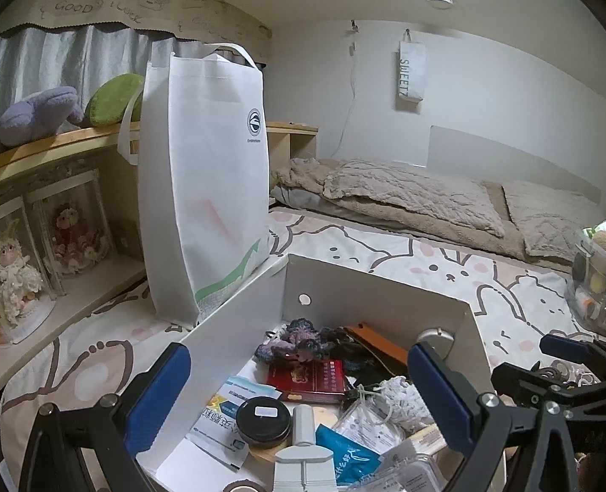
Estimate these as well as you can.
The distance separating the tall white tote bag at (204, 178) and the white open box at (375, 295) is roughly 270mm.
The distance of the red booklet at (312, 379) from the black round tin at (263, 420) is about 92mm.
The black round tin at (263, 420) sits 184mm from the camera.
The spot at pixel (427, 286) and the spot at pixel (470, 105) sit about 1009mm from each other.
